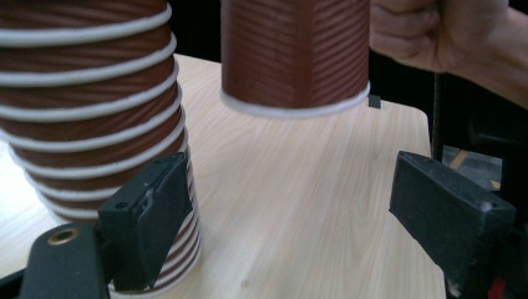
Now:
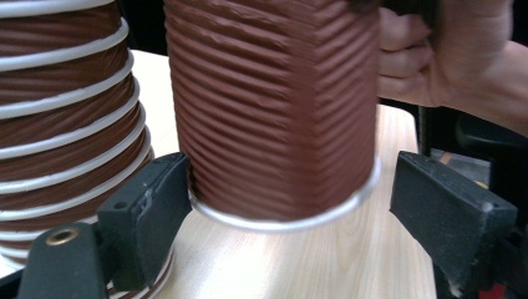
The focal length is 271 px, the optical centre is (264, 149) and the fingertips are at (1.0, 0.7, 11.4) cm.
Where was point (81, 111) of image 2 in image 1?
[141, 111]
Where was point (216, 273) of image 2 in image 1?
[239, 257]
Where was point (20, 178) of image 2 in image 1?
[95, 164]
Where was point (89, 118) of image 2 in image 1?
[147, 117]
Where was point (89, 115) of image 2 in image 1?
[147, 113]
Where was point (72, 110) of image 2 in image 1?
[135, 110]
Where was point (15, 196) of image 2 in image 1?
[89, 179]
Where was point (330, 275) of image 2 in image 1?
[345, 262]
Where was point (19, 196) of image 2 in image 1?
[92, 179]
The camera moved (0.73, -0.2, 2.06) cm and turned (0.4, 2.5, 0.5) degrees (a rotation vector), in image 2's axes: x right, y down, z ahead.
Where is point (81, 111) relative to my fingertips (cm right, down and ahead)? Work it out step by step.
Match in image 1: (141, 111)
Lens distortion: small
Without the rotation = (141, 111) rotated by (-0.4, -2.5, -0.5) degrees = (126, 113)
Disparity in x = 126 - 81 = 45 px
Pixels from centre = 126 - 264 = -138 px
Depth = (focal length * move right - pixels from centre * move ahead) / disparity = (271 * 0.73 - (-138) * 2.06) / 45 = (197.83 - (-284.28)) / 45 = 482.11 / 45 = 10.7 cm
Right of the camera = (x - centre x) * depth / focal length = (81 - 264) * 10.7 / 271 = -7.2 cm
Down from the camera = (y - centre y) * depth / focal length = (111 - 149) * 10.7 / 271 = -1.5 cm
Offset = (right, down, depth) - fingertips = (-7.2, -1.5, 10.7) - (1.0, 0.7, 11.4) = (-8.2, -2.2, -0.7) cm
If I closed now, would that point be between the fingertips? no
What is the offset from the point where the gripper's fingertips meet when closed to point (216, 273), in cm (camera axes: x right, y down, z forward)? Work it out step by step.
Match in image 1: (239, 257)
Lens distortion: small
Without the rotation = (239, 257) rotated by (-0.4, -2.5, -0.5) degrees = (228, 260)
Disparity in y = 260 - 273 = -13 px
Pixels from centre = 260 - 149 = 111 px
Depth = (focal length * move down - pixels from centre * move ahead) / disparity = (271 * (-0.2) - 111 * 2.06) / (-13) = (-54.2 - 228.66) / (-13) = -282.86 / (-13) = 21.8 cm
Right of the camera = (x - centre x) * depth / focal length = (216 - 264) * 21.8 / 271 = -3.9 cm
Down from the camera = (y - centre y) * depth / focal length = (273 - 149) * 21.8 / 271 = 10.0 cm
Offset = (right, down, depth) - fingertips = (-3.9, 10.0, 21.8) - (1.0, 0.7, 11.4) = (-4.9, 9.3, 10.4) cm
If I closed now, would that point be between the fingertips? no
